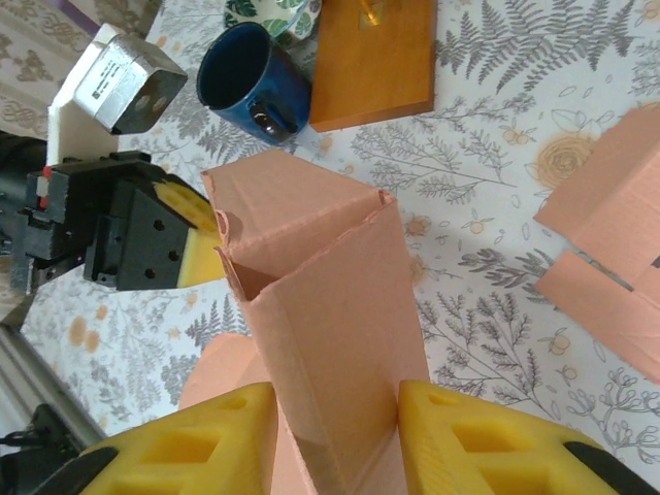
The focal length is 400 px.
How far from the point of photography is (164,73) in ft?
0.632

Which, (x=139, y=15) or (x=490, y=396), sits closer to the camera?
(x=490, y=396)

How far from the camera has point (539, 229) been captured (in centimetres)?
29.0

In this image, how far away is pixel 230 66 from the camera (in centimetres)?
39.9

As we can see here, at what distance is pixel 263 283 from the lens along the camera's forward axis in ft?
0.244

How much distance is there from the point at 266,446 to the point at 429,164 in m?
0.300

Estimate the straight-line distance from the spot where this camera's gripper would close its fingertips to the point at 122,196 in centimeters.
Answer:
16.9

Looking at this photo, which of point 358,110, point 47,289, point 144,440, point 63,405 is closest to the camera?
point 144,440

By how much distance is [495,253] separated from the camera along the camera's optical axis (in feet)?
0.989

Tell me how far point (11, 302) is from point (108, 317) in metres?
0.288

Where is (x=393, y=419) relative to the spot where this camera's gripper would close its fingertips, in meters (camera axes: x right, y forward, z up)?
(0.013, 0.002, -0.005)

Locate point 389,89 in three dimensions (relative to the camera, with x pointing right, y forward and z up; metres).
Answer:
(0.050, 0.358, 0.141)

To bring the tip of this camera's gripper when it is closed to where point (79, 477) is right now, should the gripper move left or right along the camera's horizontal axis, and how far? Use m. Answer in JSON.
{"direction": "left", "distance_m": 0.037}

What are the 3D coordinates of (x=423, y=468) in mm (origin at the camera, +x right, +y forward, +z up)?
(16, 71, -39)

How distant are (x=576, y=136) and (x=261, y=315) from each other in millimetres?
308

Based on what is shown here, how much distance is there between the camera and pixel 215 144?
1.597ft

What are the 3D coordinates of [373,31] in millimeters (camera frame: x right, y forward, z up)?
(39, 380, 205)

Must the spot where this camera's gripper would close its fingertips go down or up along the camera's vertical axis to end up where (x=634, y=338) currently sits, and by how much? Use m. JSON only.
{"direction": "down", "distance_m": 0.021}

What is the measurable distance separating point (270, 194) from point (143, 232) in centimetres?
14.1

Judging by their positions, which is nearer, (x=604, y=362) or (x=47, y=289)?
(x=604, y=362)

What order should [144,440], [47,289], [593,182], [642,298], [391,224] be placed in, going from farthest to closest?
[47,289] → [593,182] → [642,298] → [391,224] → [144,440]

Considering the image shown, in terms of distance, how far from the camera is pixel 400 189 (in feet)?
1.154

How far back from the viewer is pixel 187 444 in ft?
0.236

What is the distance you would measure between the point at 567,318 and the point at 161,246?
0.852ft

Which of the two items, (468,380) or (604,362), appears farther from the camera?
(468,380)

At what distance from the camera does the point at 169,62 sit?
0.669ft

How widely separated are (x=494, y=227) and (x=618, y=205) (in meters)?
0.081
